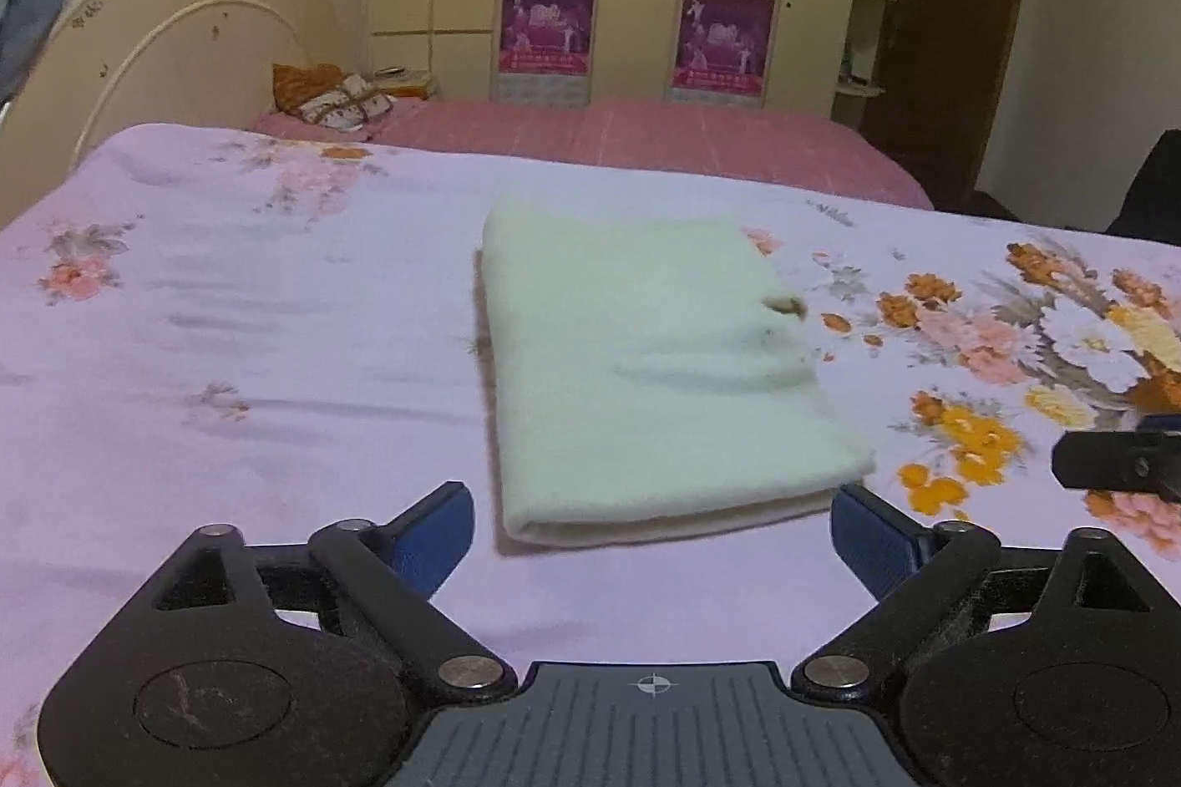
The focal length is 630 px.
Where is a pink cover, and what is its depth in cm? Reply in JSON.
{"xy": [655, 132], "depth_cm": 182.0}
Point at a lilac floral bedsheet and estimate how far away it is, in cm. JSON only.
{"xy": [235, 349], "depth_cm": 39.7}
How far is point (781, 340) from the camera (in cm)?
37.7
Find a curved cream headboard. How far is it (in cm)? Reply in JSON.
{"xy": [177, 40], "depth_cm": 101.2}
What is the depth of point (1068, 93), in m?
2.641
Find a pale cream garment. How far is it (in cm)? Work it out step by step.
Pixel: (645, 366)
Endpoints: (492, 377), (803, 331)
Size in pixels = sqrt((803 - 492)^2 + (377 - 331)^2) = 314 px
Physical size: about 18.9 cm
Distance from the camera = focal length * physical size / size in pixels = 630 * 18.9 / 314 = 37.9 cm
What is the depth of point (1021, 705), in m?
0.053
